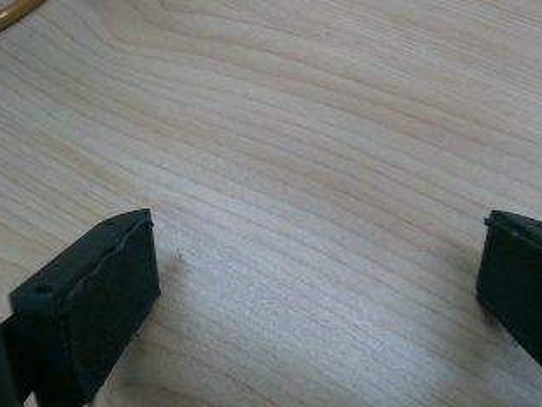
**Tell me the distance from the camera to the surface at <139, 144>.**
12.2 centimeters.

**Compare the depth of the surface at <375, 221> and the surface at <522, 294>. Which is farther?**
The surface at <375, 221>.

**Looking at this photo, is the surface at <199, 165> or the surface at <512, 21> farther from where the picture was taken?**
The surface at <512, 21>.

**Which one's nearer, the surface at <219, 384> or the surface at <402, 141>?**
The surface at <219, 384>.

